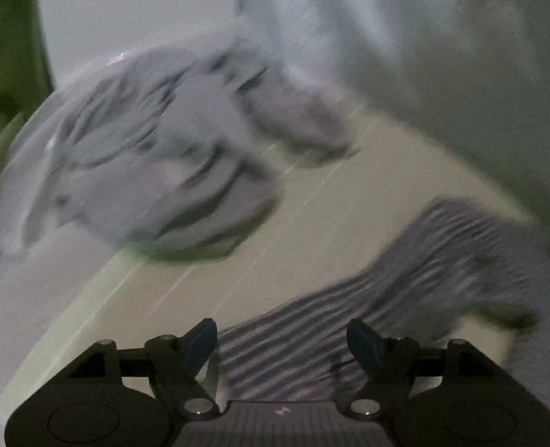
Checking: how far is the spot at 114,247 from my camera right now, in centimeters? 21.8
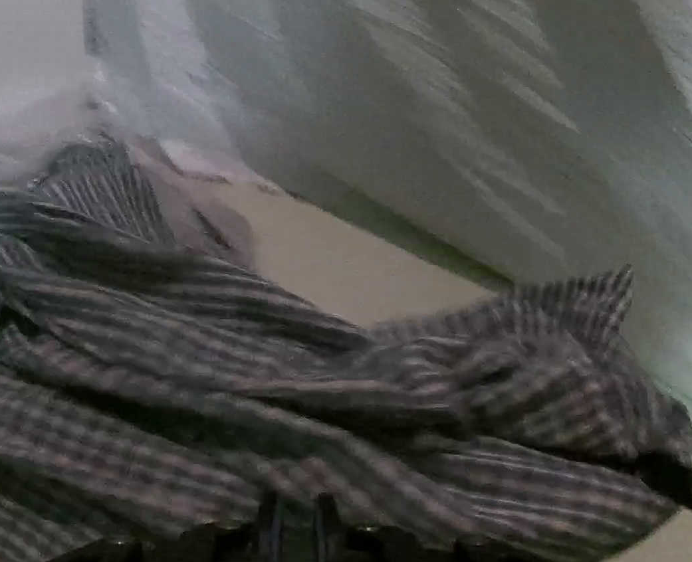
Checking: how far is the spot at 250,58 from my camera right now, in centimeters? 48.2
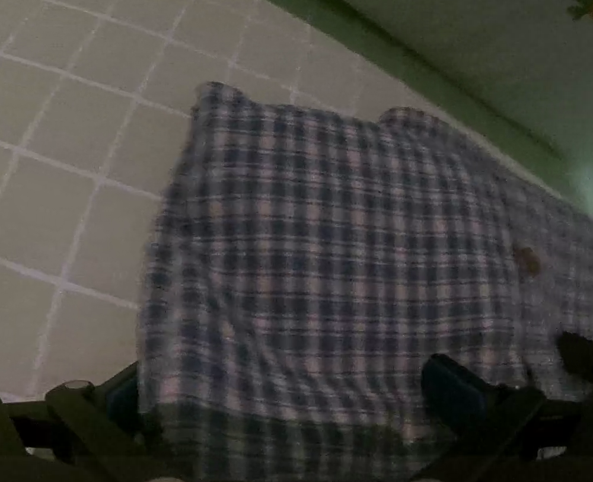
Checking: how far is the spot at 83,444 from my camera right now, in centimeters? 7.0
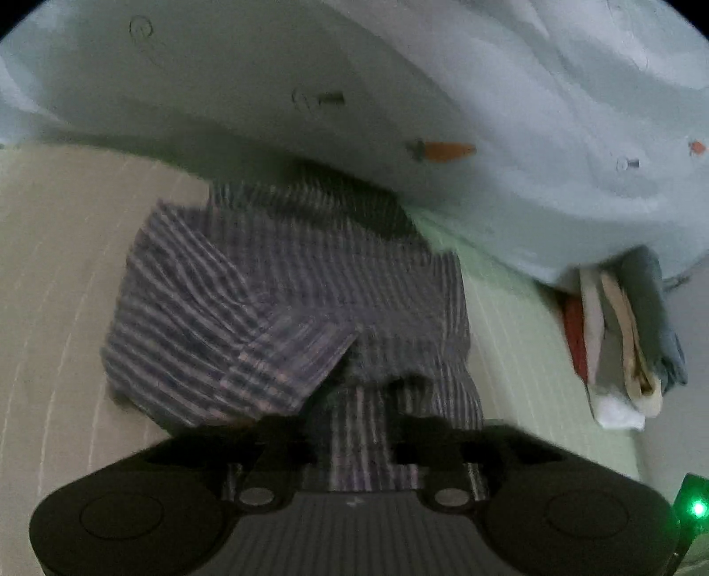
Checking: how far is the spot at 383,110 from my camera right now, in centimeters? 26.1
